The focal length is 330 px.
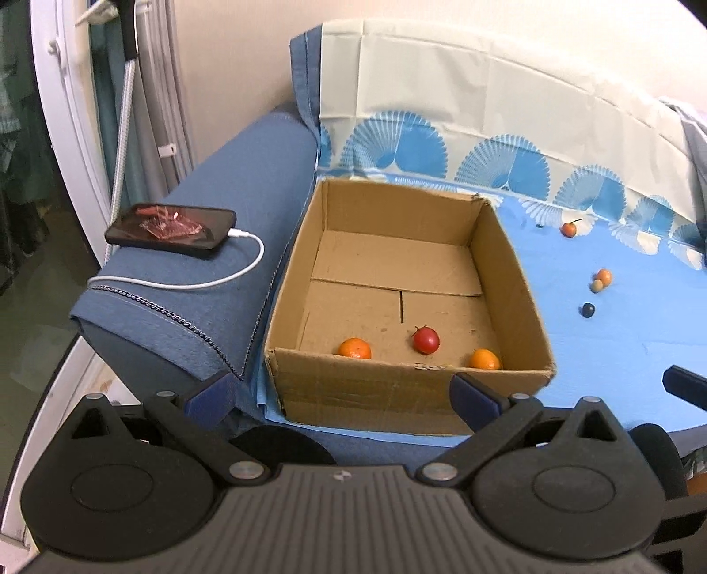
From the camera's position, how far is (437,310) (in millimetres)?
457

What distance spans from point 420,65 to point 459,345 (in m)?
0.629

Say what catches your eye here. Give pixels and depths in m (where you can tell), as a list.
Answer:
- orange citrus fruit (354, 348): 0.365 m
- white charging cable (223, 280)
- blue fabric armrest (211, 318): 0.301 m
- open brown cardboard box (398, 274): 0.507 m
- green stem (421, 329): 0.398 m
- black smartphone (171, 230): 0.327 m

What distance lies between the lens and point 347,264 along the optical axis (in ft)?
1.689

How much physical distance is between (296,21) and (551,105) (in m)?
0.717

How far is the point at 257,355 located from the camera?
377mm

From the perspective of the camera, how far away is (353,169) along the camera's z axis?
2.492 feet

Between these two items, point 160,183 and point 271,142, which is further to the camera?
point 160,183

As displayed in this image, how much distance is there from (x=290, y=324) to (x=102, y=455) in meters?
0.316

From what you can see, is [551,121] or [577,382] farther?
[551,121]

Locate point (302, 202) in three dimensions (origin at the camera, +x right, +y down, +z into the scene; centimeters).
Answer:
(-7.7, -17.0, 57.8)

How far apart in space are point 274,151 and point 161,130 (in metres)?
0.412

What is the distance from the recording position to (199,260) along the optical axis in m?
0.320

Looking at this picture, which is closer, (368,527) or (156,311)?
(368,527)

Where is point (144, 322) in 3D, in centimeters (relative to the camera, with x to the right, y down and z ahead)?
(-18.2, 2.5, 25.7)

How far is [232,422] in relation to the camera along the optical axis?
13.28 inches

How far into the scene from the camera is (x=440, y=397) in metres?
0.297

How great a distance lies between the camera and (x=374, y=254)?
0.535 meters
